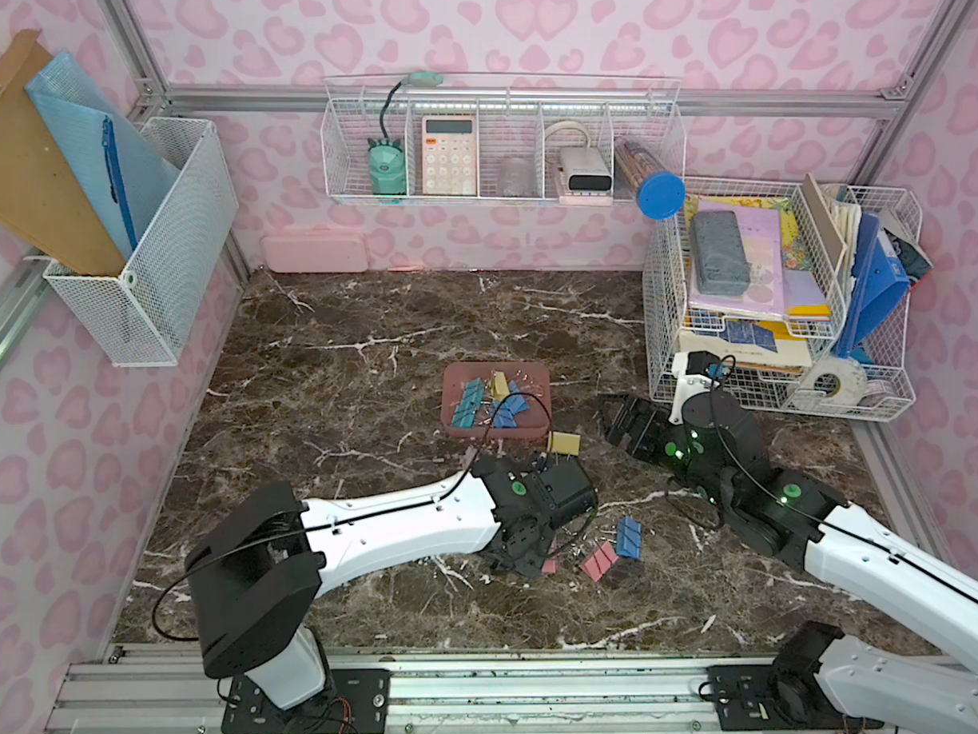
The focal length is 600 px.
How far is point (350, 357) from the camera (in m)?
1.105
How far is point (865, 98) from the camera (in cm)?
96.8
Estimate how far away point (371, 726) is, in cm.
72.9
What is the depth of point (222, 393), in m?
1.051
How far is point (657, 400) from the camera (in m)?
1.029
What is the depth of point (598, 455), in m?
0.969
